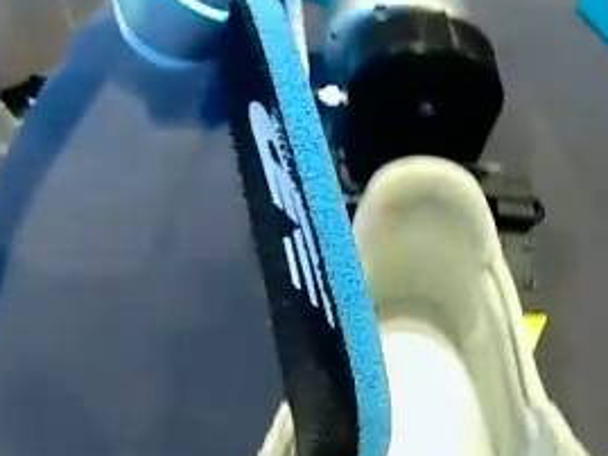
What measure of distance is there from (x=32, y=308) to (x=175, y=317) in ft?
0.372

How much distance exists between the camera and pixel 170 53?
33.7cm

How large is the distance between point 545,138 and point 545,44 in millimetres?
172

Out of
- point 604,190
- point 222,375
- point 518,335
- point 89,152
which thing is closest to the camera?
point 518,335

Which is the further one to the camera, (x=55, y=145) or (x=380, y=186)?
(x=55, y=145)

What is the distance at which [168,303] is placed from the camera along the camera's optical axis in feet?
0.896

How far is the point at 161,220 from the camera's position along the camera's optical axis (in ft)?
1.043

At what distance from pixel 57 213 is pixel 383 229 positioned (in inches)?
11.47

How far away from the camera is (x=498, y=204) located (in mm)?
219

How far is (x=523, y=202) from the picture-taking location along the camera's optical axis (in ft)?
0.716

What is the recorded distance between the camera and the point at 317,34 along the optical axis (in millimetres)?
455

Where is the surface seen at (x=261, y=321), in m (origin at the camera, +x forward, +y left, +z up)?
(0.258, 0.024, -0.051)

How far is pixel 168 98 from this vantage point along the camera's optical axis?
0.418 metres

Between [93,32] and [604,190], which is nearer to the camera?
[604,190]

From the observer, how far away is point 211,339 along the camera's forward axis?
0.832ft

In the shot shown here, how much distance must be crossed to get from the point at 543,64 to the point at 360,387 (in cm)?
43.2

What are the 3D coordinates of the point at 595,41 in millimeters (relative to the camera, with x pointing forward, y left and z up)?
(434, -317, 226)
